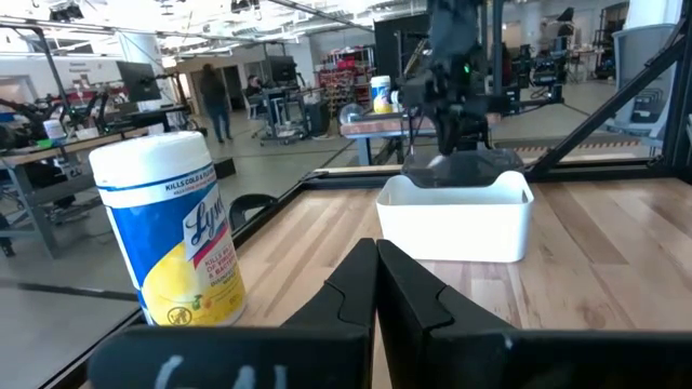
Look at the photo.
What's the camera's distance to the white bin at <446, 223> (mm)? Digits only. 429
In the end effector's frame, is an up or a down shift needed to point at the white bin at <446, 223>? down
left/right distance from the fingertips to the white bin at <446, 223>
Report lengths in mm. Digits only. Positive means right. 108
